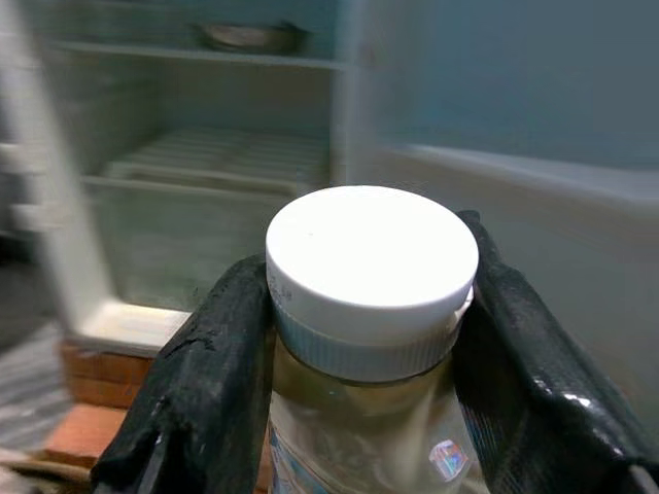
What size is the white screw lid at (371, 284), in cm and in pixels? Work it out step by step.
True size ≈ 3.4 cm
Edge pixels: (269, 284), (471, 284)
Size in the image = 471 − 269 = 202 px
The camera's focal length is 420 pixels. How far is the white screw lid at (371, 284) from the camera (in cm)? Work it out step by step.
Depth = focal length × true size / size in the image = 420 × 3.4 / 202 = 7.1 cm
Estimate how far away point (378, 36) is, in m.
0.257
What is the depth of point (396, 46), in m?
0.264
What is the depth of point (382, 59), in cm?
26.4
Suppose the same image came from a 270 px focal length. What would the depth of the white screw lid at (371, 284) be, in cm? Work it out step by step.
Depth = focal length × true size / size in the image = 270 × 3.4 / 202 = 4.5 cm
